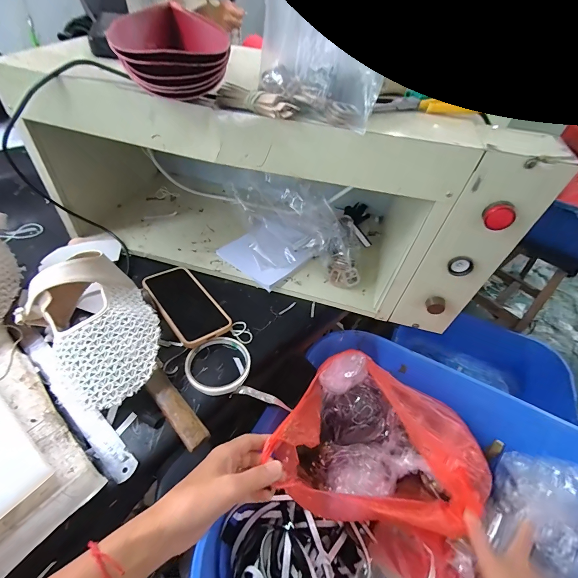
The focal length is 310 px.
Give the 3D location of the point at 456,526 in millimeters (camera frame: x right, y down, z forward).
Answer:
(232, 334, 438)

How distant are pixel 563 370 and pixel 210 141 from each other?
1398 millimetres

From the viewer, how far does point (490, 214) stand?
34.9 cm

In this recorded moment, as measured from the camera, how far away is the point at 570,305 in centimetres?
169.9

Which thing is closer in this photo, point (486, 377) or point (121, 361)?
point (121, 361)

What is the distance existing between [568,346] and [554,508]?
53.00 inches

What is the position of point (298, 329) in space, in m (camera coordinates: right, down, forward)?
(0.013, 0.066, 0.496)

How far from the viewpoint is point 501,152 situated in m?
0.318

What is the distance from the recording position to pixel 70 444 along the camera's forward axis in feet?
0.991

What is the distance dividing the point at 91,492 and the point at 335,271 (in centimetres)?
43.8

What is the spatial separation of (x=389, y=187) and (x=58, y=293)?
416 millimetres

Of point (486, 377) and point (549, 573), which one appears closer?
point (549, 573)

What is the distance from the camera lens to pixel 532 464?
1.707ft

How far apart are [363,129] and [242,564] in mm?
553

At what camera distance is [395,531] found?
465 millimetres

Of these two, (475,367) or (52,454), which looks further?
(475,367)

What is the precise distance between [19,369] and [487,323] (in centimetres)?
161.6

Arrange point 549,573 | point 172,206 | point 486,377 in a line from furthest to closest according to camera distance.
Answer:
point 486,377 > point 172,206 > point 549,573

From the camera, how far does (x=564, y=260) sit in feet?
3.457

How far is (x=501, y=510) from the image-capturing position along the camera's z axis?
1.599 ft

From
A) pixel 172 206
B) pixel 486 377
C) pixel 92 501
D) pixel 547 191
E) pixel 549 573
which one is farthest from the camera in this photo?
pixel 486 377

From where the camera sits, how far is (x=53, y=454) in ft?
0.960

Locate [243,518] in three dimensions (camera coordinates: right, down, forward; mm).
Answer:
(-63, 307, 398)
